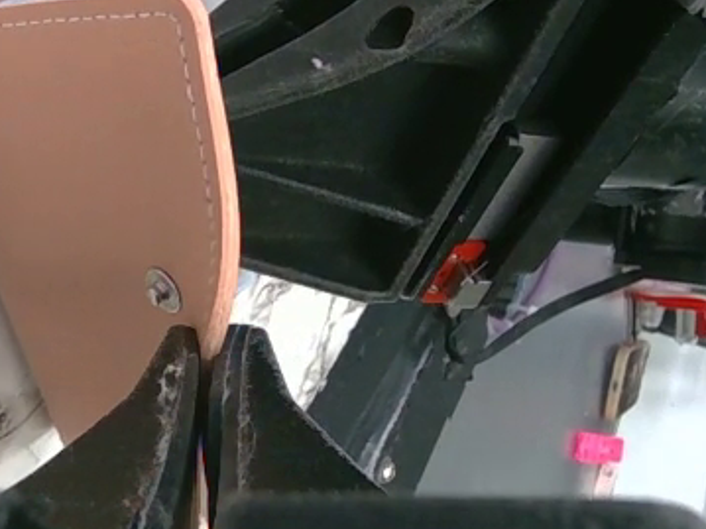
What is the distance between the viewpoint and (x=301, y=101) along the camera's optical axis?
0.531ft

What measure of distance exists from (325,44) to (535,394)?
20.50 inches

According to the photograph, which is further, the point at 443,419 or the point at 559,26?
the point at 443,419

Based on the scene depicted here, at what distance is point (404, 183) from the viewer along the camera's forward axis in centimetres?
17.8

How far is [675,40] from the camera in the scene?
5.78 inches

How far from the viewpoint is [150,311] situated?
14.6 cm

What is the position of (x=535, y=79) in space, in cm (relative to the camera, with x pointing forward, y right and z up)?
(15.4, 3.2, 3.3)

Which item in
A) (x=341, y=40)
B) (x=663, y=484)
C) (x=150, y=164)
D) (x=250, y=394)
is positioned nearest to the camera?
(x=250, y=394)

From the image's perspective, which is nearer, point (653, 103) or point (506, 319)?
point (653, 103)

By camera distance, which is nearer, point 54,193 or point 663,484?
point 54,193

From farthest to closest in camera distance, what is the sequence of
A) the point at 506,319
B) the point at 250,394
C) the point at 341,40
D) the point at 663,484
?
the point at 663,484
the point at 506,319
the point at 341,40
the point at 250,394

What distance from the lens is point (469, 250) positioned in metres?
0.186

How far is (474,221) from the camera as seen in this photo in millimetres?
178

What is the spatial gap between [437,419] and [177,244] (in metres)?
0.332

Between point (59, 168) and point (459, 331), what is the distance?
32.4 cm

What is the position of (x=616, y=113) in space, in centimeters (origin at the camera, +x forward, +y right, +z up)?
(15.7, 4.7, 2.7)

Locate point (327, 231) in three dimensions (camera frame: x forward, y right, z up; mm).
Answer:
(187, -6, 7)

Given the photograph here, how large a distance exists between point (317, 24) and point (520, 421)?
0.474 m

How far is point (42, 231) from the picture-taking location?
0.505 ft

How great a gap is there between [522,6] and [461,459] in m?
0.381

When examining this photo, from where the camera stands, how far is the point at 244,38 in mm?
167

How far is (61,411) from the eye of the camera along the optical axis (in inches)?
7.30

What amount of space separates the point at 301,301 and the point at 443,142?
0.483 feet
